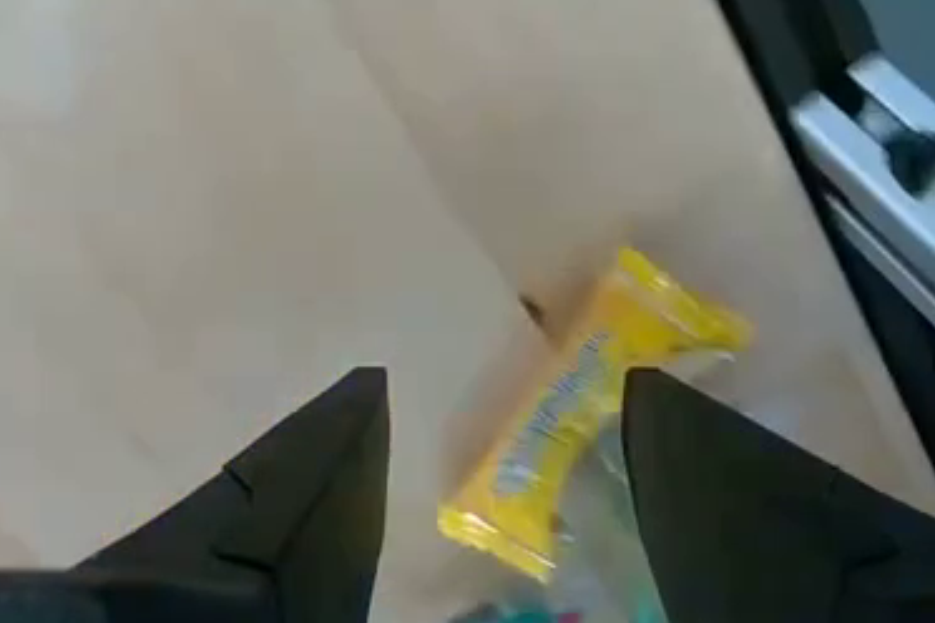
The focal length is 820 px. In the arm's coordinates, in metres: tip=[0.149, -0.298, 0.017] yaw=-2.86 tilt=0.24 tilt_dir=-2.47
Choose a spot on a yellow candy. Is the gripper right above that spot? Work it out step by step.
Yellow candy: at (576, 420)
Spot straight below the gripper: (462, 335)
Offset right in the picture ≈ 0.020 m
Offset up in the picture ≈ -0.015 m
Picture right, in the arm's axes = (cos(yaw), sin(yaw)) = (cos(-2.86), sin(-2.86)) = (-0.961, -0.278)
Picture up, in the arm's axes = (-sin(yaw), cos(yaw)) = (0.278, -0.961)
Move = offset right · picture right + offset up · picture up = 0.020 · (-0.961, -0.278) + (-0.015) · (0.278, -0.961) = (-0.023, 0.009) m
Goal = tip + move = (0.149, -0.298) + (-0.023, 0.009) = (0.126, -0.289) m
Distance to move = √((-0.023)² + 0.009²) = 0.025 m
Lined up (within 0.02 m)? 0.025 ≥ 0.02, so no
